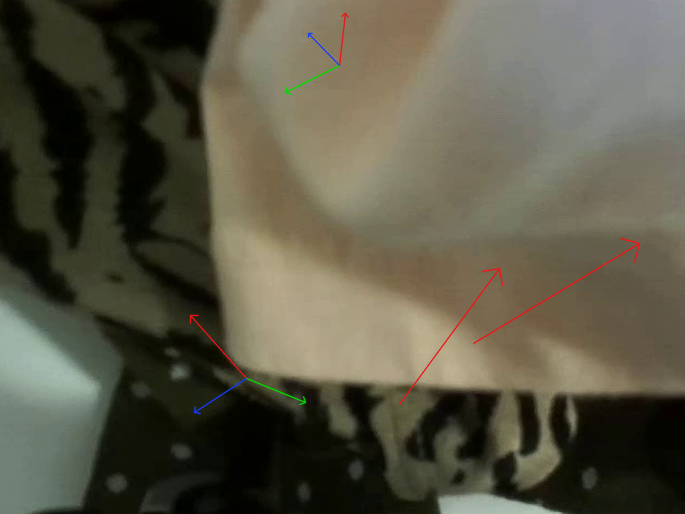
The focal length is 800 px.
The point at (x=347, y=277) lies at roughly 90 millimeters from the camera.
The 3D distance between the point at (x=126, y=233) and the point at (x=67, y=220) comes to 8 millimeters.
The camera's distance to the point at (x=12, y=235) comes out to 108 millimeters.
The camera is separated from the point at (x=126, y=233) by 114 millimeters.
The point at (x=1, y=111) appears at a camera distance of 103 millimeters.
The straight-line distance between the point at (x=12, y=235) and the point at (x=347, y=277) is 48 millimeters.
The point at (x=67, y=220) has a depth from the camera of 110 millimeters.
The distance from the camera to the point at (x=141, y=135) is 107 millimeters.
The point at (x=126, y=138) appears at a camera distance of 108 millimeters.
